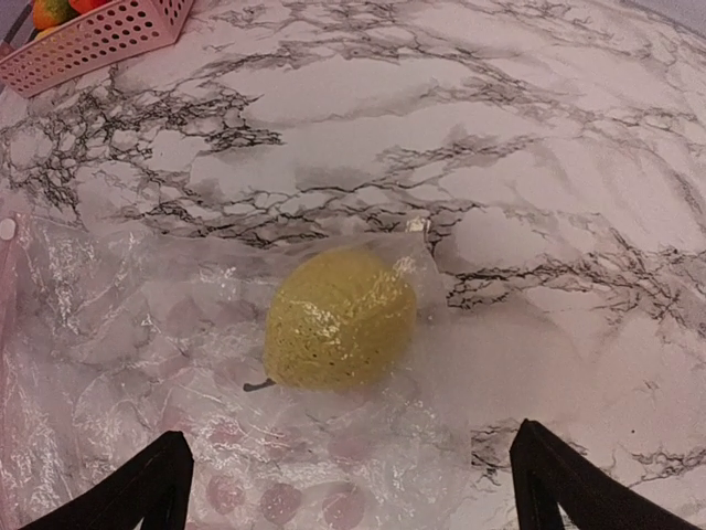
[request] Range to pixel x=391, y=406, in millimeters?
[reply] Looks like 215 mm.
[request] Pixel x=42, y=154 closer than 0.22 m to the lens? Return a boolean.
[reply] False
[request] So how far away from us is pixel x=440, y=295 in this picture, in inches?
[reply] 9.1 in, roughly.
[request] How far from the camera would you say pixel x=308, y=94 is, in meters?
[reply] Somewhere near 0.290 m.
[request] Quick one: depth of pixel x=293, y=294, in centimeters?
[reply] Roughly 17.6 cm.
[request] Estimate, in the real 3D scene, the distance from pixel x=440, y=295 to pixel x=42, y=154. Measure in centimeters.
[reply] ~43.6 cm
